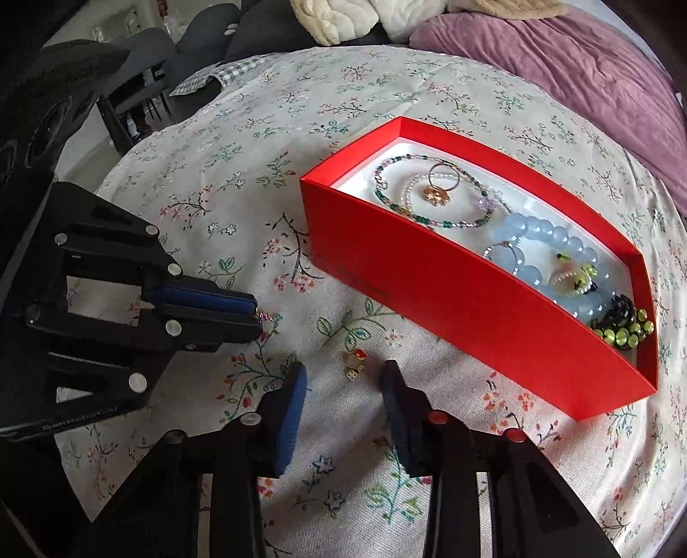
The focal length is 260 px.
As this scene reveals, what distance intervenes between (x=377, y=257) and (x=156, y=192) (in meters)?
0.243

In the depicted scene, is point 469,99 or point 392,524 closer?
point 392,524

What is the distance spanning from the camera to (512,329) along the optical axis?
8.6cm

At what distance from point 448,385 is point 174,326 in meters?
0.122

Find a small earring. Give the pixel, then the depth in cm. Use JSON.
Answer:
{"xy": [356, 364], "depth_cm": 12.1}

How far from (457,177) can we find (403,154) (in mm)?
34

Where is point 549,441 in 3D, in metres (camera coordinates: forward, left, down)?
(0.090, -0.104, 0.070)

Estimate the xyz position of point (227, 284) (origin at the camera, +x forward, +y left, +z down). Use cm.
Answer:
(14.7, 6.9, -1.0)

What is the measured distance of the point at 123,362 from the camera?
0.070 m

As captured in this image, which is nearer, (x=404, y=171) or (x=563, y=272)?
(x=563, y=272)

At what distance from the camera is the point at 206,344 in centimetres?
10.3

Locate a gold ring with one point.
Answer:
(439, 184)

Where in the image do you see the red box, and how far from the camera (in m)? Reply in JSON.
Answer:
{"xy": [451, 300], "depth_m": 0.098}

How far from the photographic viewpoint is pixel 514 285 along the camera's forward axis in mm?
72

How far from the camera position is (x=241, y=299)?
12.5 cm

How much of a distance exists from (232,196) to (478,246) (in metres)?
0.174

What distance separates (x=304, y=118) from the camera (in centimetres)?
23.9

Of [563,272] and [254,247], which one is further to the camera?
[254,247]

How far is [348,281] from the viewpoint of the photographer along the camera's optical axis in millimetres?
138

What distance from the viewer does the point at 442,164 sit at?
131 millimetres
